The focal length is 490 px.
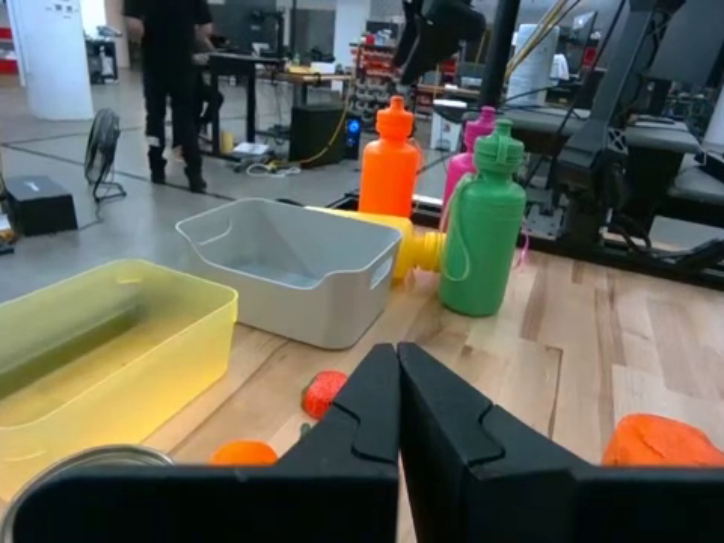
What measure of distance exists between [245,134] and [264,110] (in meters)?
0.491

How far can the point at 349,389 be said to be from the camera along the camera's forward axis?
0.080 m

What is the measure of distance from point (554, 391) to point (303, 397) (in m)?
0.210

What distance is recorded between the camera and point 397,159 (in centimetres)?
63.0

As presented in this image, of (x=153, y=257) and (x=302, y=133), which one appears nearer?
(x=153, y=257)

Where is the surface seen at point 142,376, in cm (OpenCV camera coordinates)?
(-13.5, 6.4, 29.6)

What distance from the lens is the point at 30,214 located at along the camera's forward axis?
9.097 ft

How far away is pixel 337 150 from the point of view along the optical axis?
5.071 metres

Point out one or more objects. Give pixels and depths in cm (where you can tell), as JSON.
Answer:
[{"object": "person", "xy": [175, 76]}, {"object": "floor fan", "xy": [101, 144], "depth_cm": 351.1}]

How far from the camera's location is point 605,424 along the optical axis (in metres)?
0.375

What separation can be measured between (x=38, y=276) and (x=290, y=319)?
2.475 m

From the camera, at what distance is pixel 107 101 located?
5.413 m

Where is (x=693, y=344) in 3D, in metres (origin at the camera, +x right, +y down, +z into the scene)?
(0.340, 0.075, 0.504)

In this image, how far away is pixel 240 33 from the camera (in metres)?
3.951

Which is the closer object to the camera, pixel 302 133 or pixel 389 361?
pixel 389 361

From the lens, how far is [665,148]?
3.003 ft

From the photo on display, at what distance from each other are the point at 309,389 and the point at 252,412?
0.145 feet

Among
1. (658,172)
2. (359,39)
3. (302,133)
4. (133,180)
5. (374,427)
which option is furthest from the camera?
(302,133)
